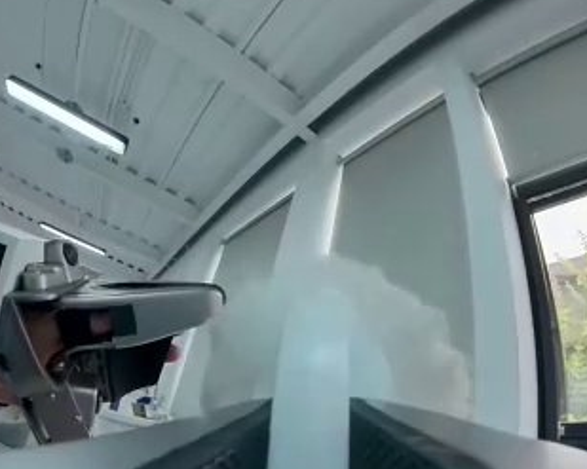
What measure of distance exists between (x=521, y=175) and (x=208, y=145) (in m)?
2.307

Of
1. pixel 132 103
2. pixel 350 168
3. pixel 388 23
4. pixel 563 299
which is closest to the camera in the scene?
pixel 563 299

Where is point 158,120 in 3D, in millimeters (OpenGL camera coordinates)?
(-1146, 967, -2271)

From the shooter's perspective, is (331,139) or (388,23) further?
(331,139)

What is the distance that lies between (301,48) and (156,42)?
3.181ft

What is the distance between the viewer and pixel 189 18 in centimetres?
149.8

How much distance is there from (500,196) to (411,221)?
0.447m

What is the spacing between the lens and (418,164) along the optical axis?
1.204m

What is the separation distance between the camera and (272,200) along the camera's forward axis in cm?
227.1

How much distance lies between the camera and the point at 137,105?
2.153 meters

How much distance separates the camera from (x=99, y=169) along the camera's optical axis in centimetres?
286.7

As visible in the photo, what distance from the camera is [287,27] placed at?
57.25 inches

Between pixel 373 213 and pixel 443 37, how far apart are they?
0.971 meters

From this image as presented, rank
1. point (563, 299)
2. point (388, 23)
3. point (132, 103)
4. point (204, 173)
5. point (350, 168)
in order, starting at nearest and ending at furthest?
1. point (563, 299)
2. point (388, 23)
3. point (350, 168)
4. point (132, 103)
5. point (204, 173)

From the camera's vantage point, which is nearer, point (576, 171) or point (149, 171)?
point (576, 171)

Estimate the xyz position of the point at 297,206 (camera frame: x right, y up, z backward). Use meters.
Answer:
(0.020, 0.165, -1.653)

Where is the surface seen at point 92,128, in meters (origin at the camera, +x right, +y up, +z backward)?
(-1.618, 0.862, -2.023)

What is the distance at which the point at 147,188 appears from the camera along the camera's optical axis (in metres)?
3.106

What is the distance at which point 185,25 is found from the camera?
1.484m

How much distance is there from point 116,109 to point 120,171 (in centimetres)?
93.5

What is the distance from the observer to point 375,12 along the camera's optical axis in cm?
125.6

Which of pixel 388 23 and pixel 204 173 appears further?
pixel 204 173

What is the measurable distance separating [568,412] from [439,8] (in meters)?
1.557
